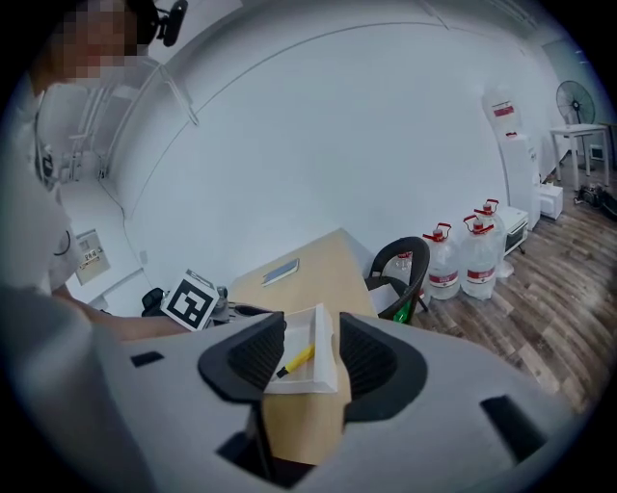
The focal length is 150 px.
I want to know how far pixel (249, 231) is from the camera. Report lengths in cm. No need to be exact.
105 centimeters or so.
how far is pixel (222, 280) from pixel (205, 214) in real life
Report lengths in cm. No need to be exact.
Somewhere around 63 centimeters.
Could you work out the distance between pixel (246, 225) and pixel (228, 134), in cm? No need to be exact.
About 70 centimeters apart.
I need to know if pixel (222, 280) is closer than 200 centimeters to the camera.
Yes
what is distance of pixel (205, 214) to the camera
Report lengths in cm. No need to be exact.
It's roughly 104 centimeters from the lens.
What is the depth value of pixel (228, 134), in cm? No need to be exact.
83 centimeters or so.
i need the depth for pixel (213, 126)
Report lengths in cm. No need to be exact.
81 centimeters or so.
What is the depth value of pixel (246, 225), in cm? No need to be exact.
104 centimeters or so.
